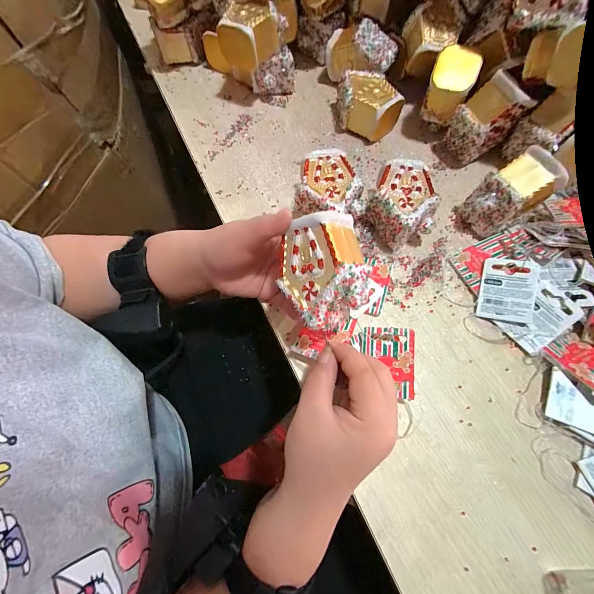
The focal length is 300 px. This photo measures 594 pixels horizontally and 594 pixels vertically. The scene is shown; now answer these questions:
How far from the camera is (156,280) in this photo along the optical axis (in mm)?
282

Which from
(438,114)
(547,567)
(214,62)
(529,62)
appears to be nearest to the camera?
(547,567)

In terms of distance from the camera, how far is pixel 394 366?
26.1 cm

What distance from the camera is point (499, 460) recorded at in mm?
249

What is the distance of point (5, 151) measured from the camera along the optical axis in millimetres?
383

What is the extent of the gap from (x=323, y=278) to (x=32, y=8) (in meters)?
0.540

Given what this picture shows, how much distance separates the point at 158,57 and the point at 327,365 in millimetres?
524

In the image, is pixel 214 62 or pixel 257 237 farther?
pixel 214 62

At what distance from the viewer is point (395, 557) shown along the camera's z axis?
0.730 feet

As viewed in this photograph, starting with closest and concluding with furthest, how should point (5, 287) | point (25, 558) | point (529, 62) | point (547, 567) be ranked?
1. point (25, 558)
2. point (5, 287)
3. point (547, 567)
4. point (529, 62)

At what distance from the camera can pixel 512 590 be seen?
21.5cm

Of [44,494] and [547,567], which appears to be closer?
[44,494]

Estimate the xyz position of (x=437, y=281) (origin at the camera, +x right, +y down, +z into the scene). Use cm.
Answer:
(14.5, -1.5, 31.2)

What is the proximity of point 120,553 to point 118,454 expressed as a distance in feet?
0.196

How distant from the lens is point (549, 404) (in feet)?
0.852

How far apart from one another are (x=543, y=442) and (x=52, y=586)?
13.93 inches

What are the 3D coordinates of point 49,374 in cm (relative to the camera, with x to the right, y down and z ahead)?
(-17.1, 5.4, 20.9)

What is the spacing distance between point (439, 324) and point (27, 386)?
327mm

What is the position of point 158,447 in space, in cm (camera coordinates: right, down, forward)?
(-13.2, 14.3, 28.9)

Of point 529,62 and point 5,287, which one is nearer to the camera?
point 5,287

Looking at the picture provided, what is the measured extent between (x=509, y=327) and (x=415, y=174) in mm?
175

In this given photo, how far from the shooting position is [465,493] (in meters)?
0.240

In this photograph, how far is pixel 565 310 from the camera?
280 mm
